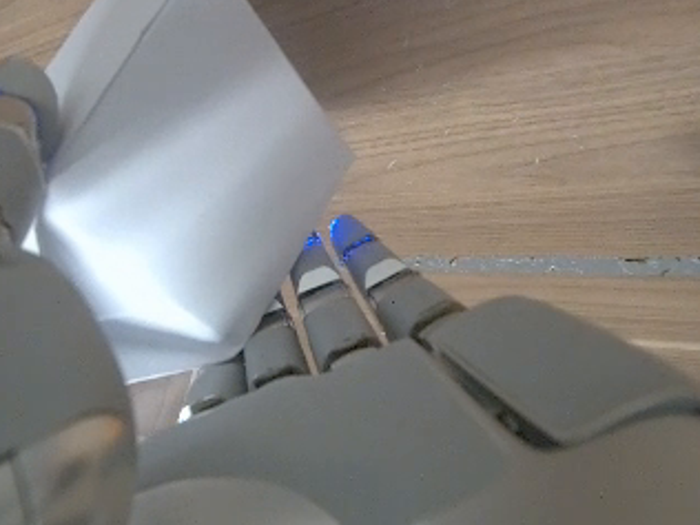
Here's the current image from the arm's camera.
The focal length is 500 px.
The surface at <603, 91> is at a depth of 26.4cm.
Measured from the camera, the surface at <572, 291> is 39.2cm away.
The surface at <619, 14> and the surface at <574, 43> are 1.8cm apart.
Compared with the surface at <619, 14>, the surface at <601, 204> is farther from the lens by 8.7cm.
